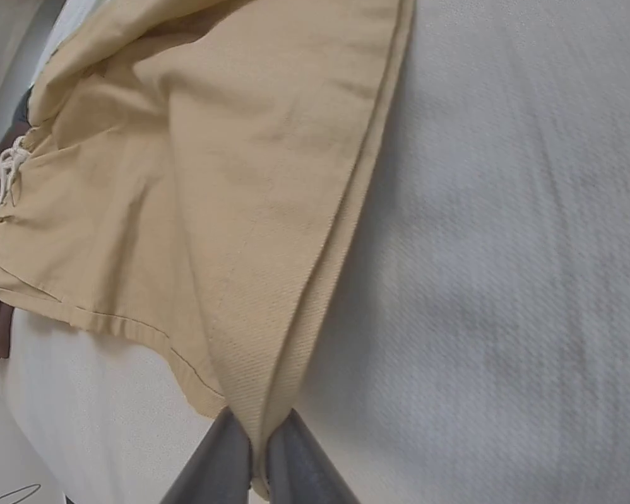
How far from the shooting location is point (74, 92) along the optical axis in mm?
204

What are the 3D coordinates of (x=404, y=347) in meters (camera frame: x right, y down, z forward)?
(0.029, 0.031, 0.104)

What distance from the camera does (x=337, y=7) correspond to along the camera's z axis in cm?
12.0

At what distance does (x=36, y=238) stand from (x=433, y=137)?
0.991 feet

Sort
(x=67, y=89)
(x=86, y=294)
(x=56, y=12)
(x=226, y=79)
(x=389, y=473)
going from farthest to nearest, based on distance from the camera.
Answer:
(x=56, y=12) > (x=67, y=89) > (x=86, y=294) > (x=226, y=79) > (x=389, y=473)

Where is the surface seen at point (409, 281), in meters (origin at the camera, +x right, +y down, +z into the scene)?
(0.031, 0.010, 0.107)

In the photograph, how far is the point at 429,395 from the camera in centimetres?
9.7

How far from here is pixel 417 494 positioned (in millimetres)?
92

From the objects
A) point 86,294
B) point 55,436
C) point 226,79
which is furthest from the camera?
point 55,436

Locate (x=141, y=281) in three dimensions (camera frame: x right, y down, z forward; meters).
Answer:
(-0.099, 0.018, 0.171)

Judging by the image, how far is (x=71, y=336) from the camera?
23.1 cm

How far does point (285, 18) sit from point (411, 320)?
13.6 centimetres

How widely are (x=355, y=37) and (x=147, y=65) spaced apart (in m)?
0.124

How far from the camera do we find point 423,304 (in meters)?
0.104

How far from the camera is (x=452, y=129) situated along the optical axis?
106mm

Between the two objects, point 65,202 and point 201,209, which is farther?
point 65,202

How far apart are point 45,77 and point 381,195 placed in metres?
0.286

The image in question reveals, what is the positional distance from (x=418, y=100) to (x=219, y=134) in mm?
76

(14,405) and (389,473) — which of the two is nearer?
(389,473)

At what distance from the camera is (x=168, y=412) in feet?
0.506

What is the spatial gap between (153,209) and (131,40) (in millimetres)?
126

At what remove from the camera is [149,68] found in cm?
15.4

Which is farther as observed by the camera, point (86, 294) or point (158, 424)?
point (86, 294)
